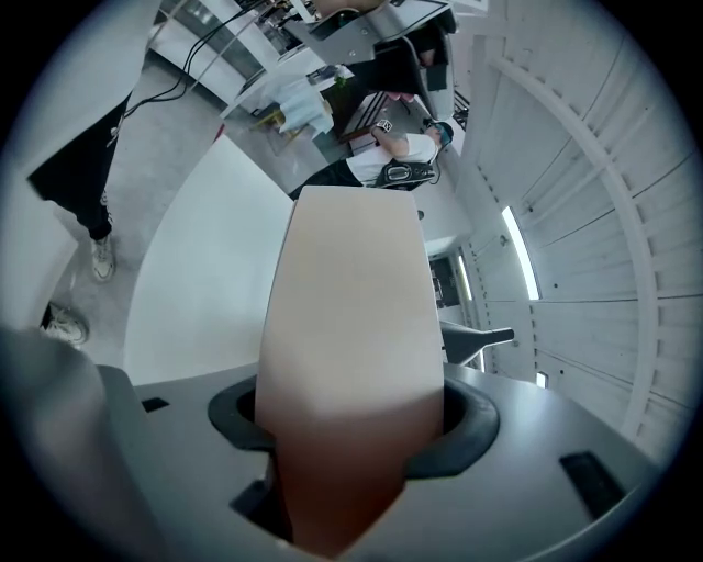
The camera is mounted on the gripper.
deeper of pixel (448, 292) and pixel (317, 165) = pixel (448, 292)
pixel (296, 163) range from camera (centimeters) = 166
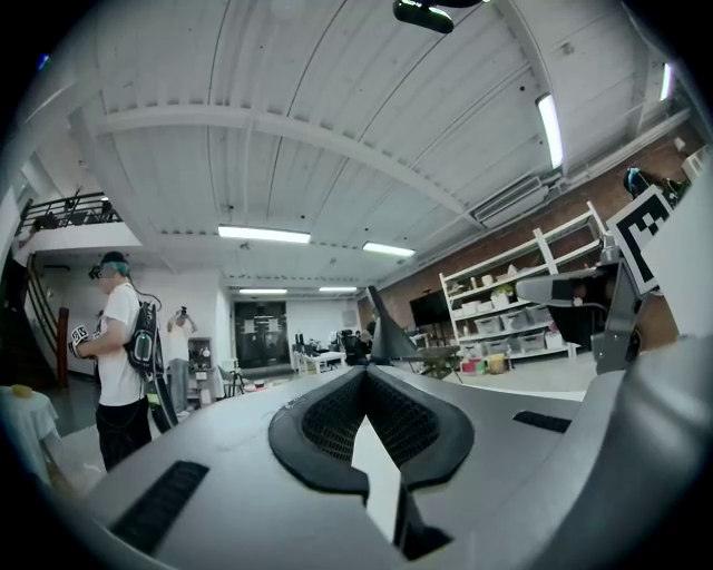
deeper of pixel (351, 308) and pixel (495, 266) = pixel (351, 308)
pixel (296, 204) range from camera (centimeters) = 216
